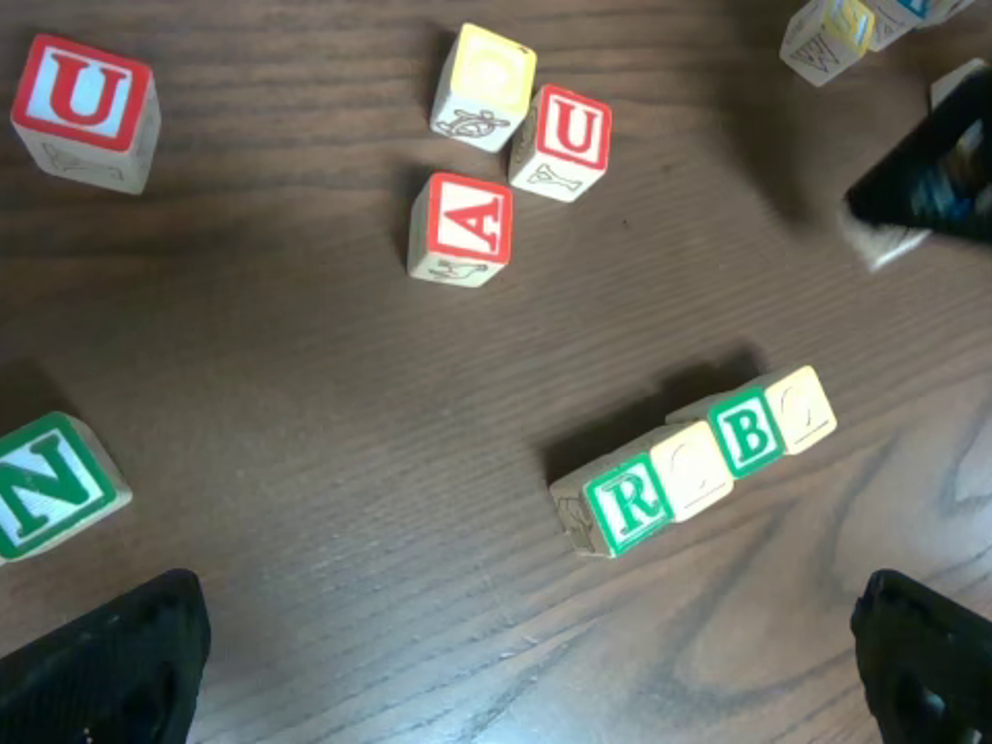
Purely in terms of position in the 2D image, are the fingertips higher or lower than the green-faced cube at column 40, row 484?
lower
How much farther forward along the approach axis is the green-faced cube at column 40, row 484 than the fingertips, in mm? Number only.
72
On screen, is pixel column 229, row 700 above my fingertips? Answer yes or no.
no
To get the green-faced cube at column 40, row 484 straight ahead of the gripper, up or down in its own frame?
down
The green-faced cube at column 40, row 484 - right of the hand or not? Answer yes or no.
no
